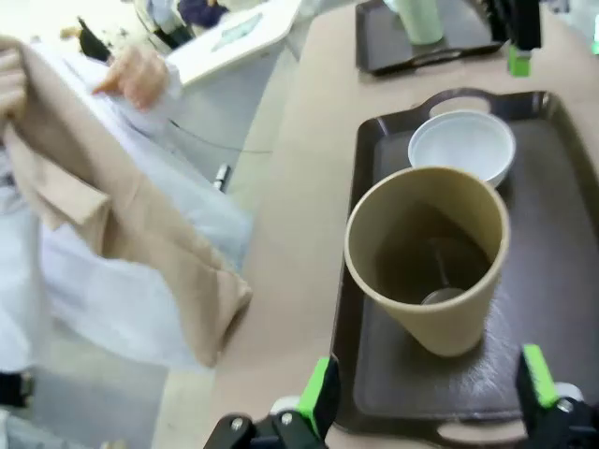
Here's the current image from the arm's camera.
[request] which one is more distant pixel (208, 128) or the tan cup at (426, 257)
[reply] pixel (208, 128)
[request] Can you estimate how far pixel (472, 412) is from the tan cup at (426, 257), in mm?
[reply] roughly 136 mm
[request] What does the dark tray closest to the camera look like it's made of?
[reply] It looks like it's made of smooth, hard plastic.
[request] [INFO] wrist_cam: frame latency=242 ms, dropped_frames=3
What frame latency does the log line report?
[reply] 242 ms
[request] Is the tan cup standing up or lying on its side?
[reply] The tan cup is standing upright.
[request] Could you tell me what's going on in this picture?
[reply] A table holds two dark trays, with a tan cup and a pale bowl on the nearer one and a light green cup on the farther one. Black gripper parts with bright green pads reach in around the trays. On the left, someone in pale clothing is holding a beige cloth.
